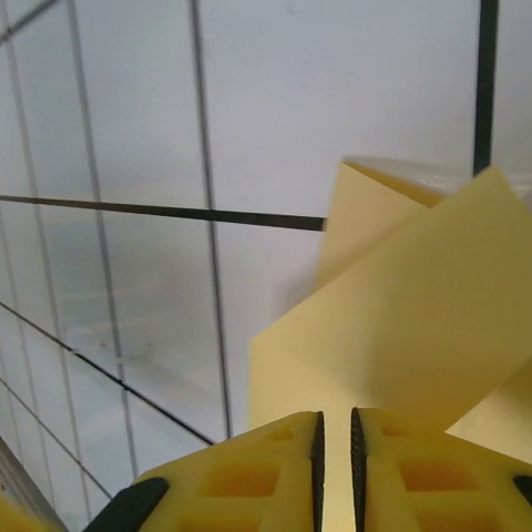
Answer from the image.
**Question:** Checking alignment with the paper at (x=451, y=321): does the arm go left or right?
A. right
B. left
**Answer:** A

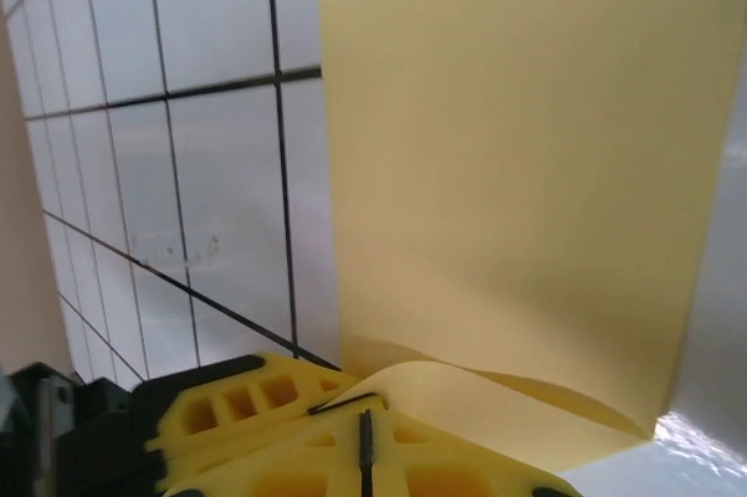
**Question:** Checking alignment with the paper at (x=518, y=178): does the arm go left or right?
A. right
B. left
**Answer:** A

